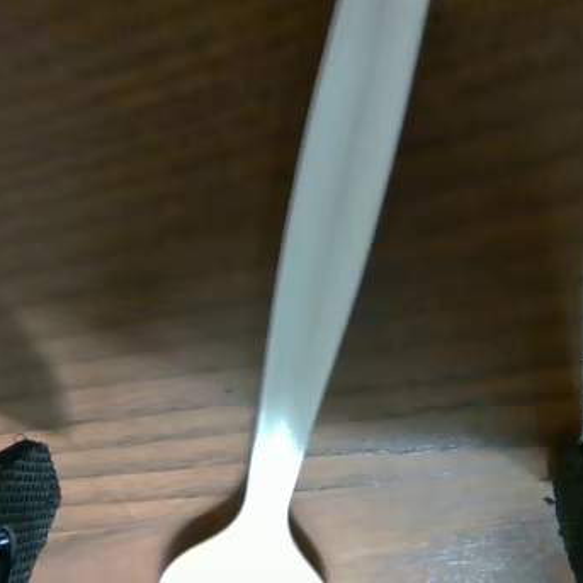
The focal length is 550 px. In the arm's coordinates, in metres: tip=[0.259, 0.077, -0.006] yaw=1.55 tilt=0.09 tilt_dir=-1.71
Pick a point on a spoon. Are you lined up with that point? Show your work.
Spoon: at (374, 36)
Spot straight below the gripper: (295, 456)
Gap right in the picture ≈ 0.010 m
Gap up in the picture ≈ 0.069 m
Picture right, in the arm's axes = (cos(yaw), sin(yaw)) = (cos(1.55), sin(1.55)) = (0.021, 1.000)
Picture up, in the arm's axes = (-sin(yaw), cos(yaw)) = (-1.000, 0.021)
Move = gap right × picture right + gap up × picture up = 0.010 × (0.021, 1.000) + 0.069 × (-1.000, 0.021) = (-0.069, 0.011) m
New position = tip + move = (0.259, 0.077) + (-0.069, 0.011) = (0.190, 0.088) m
Distance to move = √((-0.069)² + 0.011²) = 0.070 m
Lined up (within 0.02 m)? 0.070 ≥ 0.02, so no
